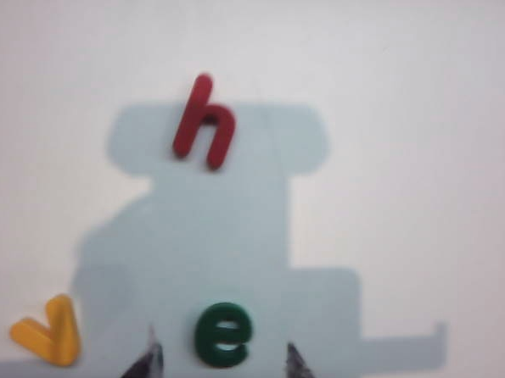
<question>Are my finger tips less than 2 cm off from the dark green rounded letter?
A: Yes
B: No</question>
<answer>B</answer>
